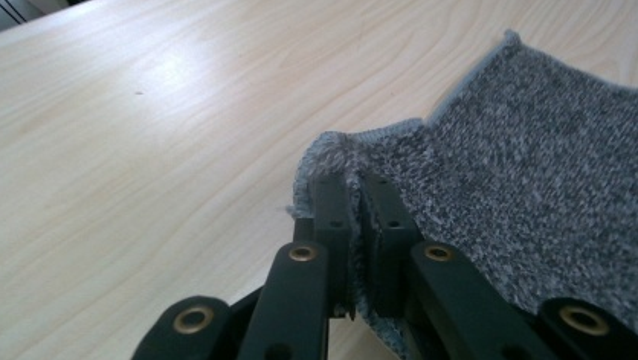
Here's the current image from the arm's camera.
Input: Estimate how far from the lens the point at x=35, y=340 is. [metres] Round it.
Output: Depth: 0.13 metres.
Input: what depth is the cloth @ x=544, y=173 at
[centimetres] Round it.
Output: It's about 19 centimetres away.
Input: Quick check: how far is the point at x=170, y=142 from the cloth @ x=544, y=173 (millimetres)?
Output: Just about 217 millimetres.
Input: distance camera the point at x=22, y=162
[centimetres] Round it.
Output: It's 18 centimetres away.
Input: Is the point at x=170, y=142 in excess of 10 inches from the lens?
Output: Nope
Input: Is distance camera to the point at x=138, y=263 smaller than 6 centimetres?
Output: Nope
